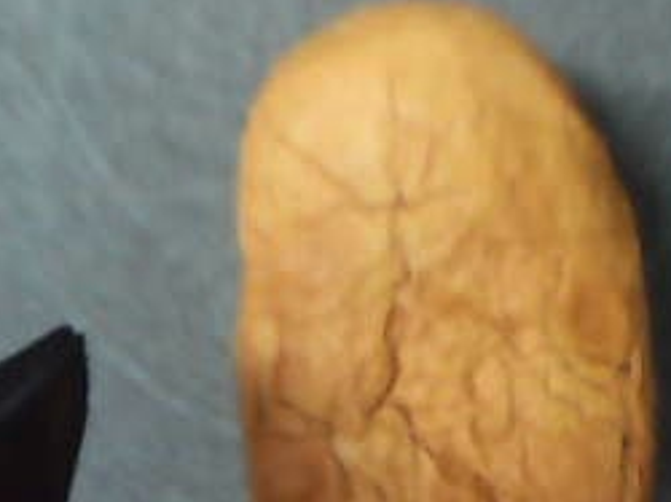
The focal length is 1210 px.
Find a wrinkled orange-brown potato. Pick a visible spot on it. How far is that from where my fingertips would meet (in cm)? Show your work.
Where the fingertips would meet: pixel (439, 364), depth ~ 12.3 cm
Wrinkled orange-brown potato: pixel (441, 339), depth ~ 13.8 cm
Ahead = object depth - fingertip depth = 13.8 - 12.3 = 1.5 cm
Right of the fingertips ~ 0.0 cm
Down from the fingertips ~ 0.1 cm
Total distance = sqrt(ahead**2 + right**2 + down**2) = sqrt(1.5**2 + 0.0**2 + 0.1**2) = 1.5 cm
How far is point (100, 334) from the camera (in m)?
0.186
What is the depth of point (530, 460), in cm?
13.6
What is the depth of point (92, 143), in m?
0.192
